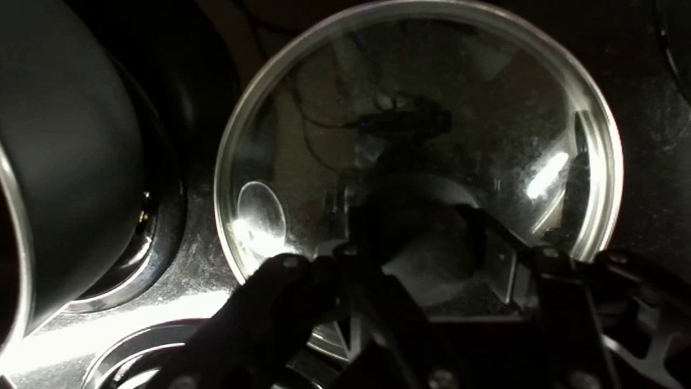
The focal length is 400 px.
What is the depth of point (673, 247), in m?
0.212
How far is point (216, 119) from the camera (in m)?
0.216
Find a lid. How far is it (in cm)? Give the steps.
Position in the image: (425, 88)
Endpoints: (220, 146), (614, 123)
Size in the image = √((614 - 220)² + (146 - 123)²) = 395 px
True size ≈ 19.1 cm
Distance from the camera = focal length × true size / size in the image = 400 × 19.1 / 395 = 19.3 cm
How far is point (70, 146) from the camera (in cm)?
13.7
